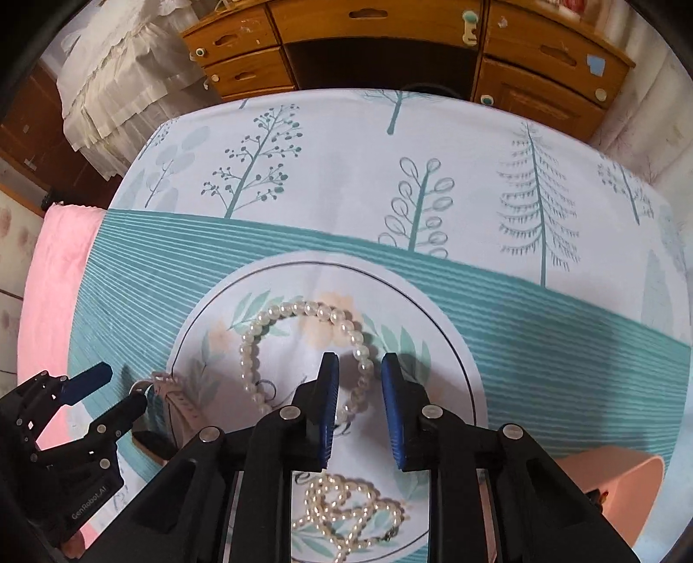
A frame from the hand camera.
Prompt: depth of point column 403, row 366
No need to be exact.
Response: about 5 in

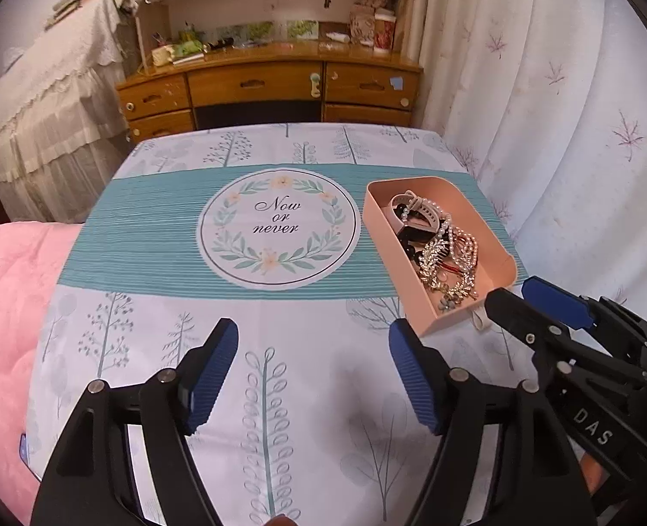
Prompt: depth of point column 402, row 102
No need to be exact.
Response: about 32 in

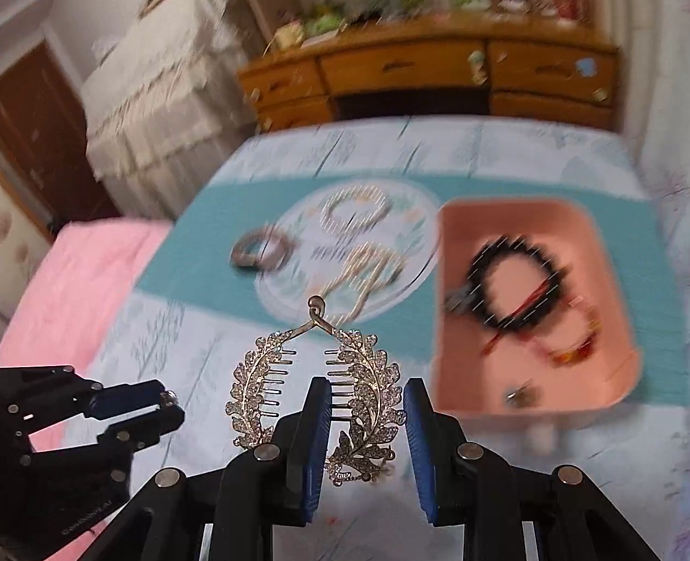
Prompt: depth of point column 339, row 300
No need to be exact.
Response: about 12 in

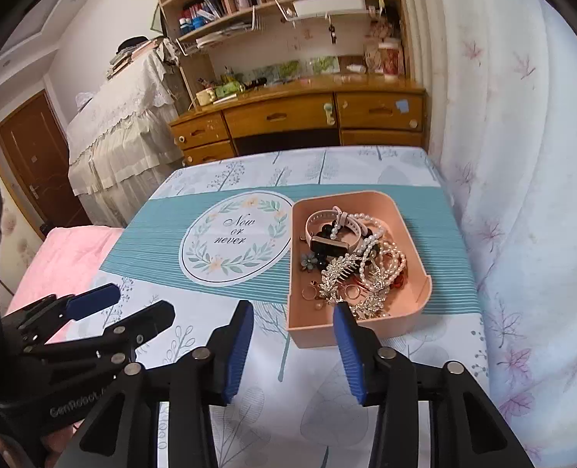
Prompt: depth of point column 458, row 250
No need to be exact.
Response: about 10 in

